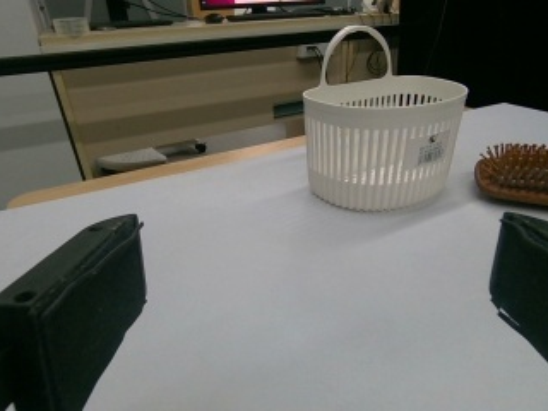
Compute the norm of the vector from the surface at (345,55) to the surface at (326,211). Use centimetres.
149 cm
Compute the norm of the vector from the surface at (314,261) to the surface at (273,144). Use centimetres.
34 cm
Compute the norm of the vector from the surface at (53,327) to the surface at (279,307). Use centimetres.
20 cm
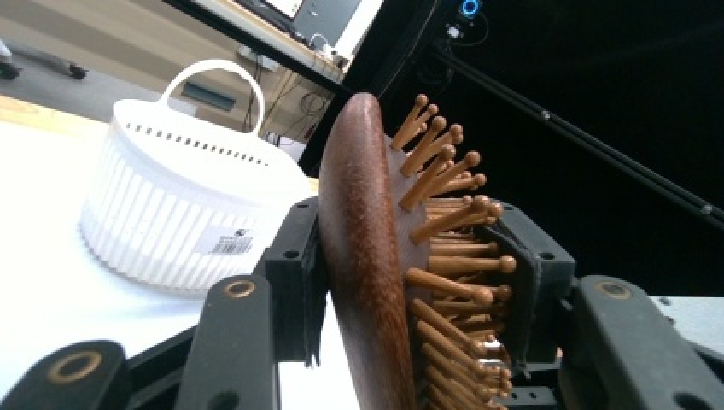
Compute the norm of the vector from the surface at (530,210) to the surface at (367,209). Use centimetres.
135 cm
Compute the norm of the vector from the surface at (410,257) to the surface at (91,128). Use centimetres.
49 cm
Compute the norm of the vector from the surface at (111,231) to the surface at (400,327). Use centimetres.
26 cm
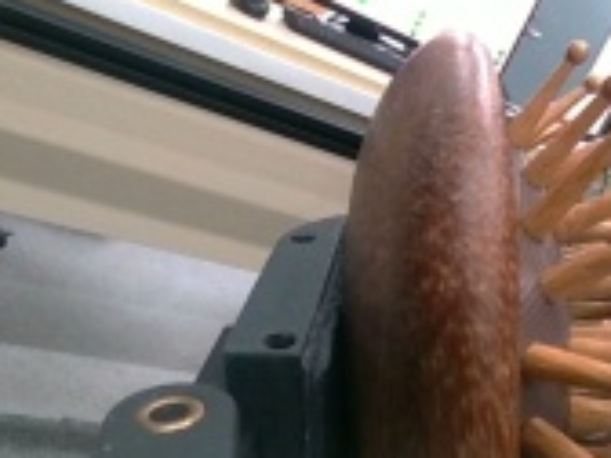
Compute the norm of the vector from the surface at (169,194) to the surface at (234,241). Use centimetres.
15 cm
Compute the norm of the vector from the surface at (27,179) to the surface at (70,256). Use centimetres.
66 cm
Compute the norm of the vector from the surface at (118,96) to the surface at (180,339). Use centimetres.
71 cm
